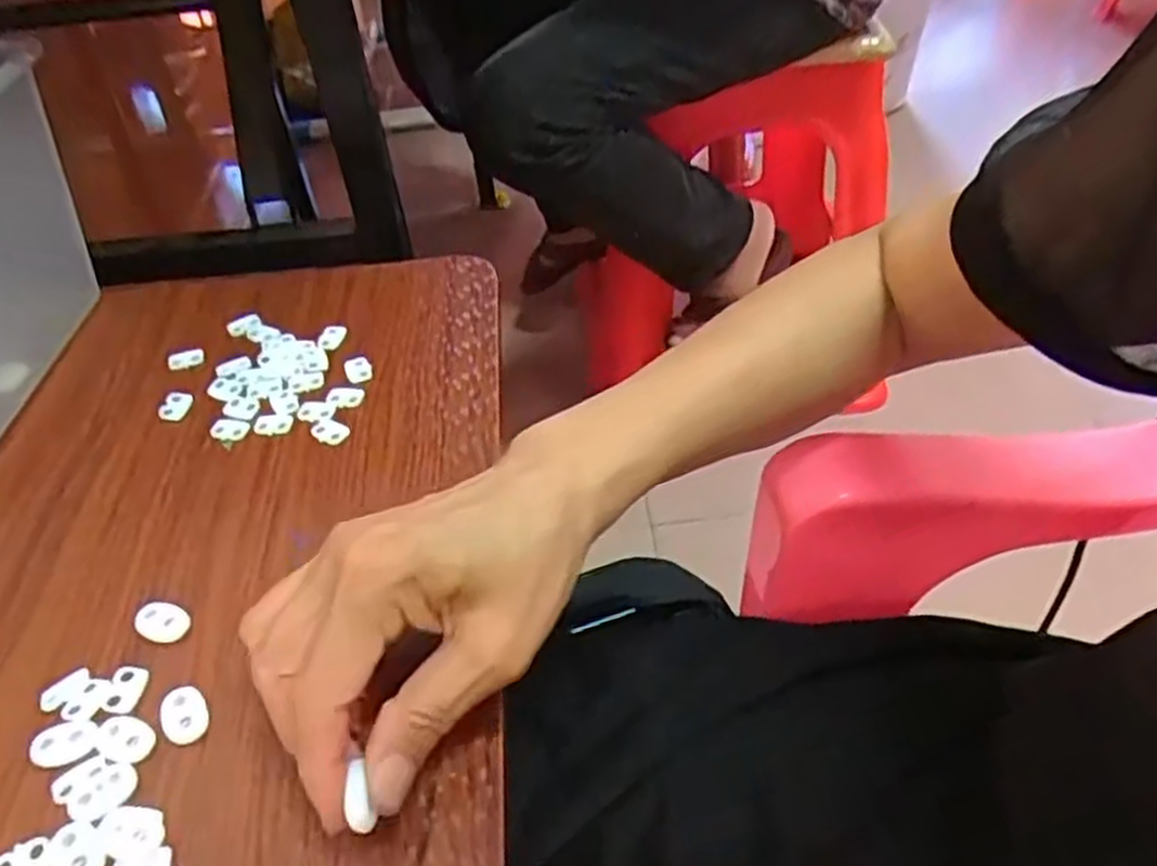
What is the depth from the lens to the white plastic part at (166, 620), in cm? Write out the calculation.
Edges: (133, 624), (192, 624)
Actual size parallel to the image plane ~ 2.4 cm
Size in pixels = 192 - 133 = 59 px
Focal length ~ 860 px
Distance = focal length * actual size / size in pixels = 860 * 2.4 / 59 = 35.0 cm
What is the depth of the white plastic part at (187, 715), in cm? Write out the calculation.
Edges: (183, 685), (183, 746)
Actual size parallel to the image plane ~ 2.2 cm
Size in pixels = 746 - 685 = 61 px
Distance = focal length * actual size / size in pixels = 860 * 2.2 / 61 = 31.0 cm
